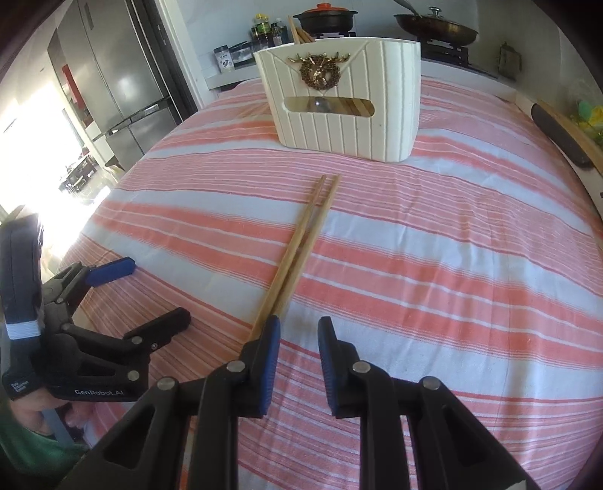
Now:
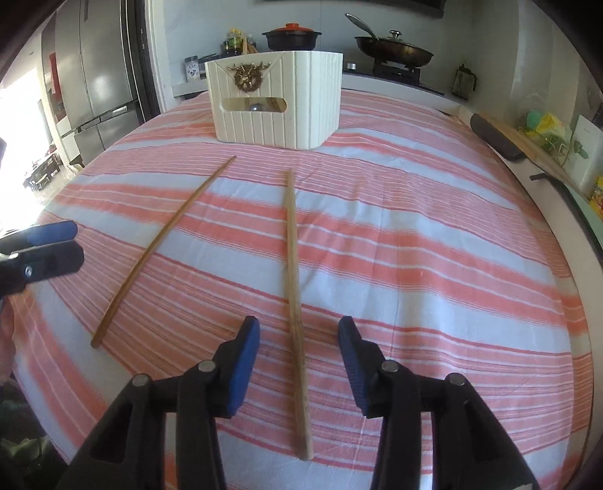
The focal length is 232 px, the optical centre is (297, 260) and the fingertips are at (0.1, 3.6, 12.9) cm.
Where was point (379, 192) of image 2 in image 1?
[485, 227]
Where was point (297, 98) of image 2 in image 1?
[388, 99]
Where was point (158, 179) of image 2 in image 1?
[219, 203]
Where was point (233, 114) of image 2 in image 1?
[302, 116]
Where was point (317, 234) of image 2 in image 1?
[439, 296]
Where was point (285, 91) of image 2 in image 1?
[373, 91]
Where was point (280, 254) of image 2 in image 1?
[403, 327]
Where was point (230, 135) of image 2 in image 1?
[298, 140]
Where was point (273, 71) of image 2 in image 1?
[355, 65]
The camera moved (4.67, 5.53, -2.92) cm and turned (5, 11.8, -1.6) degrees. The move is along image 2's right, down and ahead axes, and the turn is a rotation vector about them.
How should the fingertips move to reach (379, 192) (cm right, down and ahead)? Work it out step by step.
Match in image 1: (485, 227)
Lens distortion: significant, but it mostly cancels in the depth
Corrected for the turn = (485, 227) rotated by (-5, -11.8, 1.6) degrees = (416, 254)
Parallax in y = 254 - 192 = 62 px
Pixels from centre = 254 - 260 = -6 px
Depth = (focal length * move down - pixels from centre * move ahead) / parallax = (232 * 5.53 - (-6) * (-2.92)) / 62 = (1282.96 - 17.52) / 62 = 1265.44 / 62 = 20.4 cm
Right of the camera ~ 7.7 cm
Down from the camera ~ -6.5 cm
From the fingertips = (right, down, depth) - fingertips = (7.7, -6.5, 20.4) - (0.1, 3.6, 12.9) = (7.6, -10.1, 7.5) cm
If I closed now, would that point be between the fingertips? no
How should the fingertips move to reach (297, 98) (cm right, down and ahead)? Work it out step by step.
Match in image 1: (388, 99)
Lens distortion: too large to triangulate
Estimated depth ~ 20.5 cm
Right of the camera ~ 0.0 cm
Down from the camera ~ -17.4 cm
From the fingertips = (right, down, depth) - fingertips = (0.0, -17.4, 20.5) - (0.1, 3.6, 12.9) = (-0.1, -21.0, 7.6) cm
If I closed now, would that point be between the fingertips? no
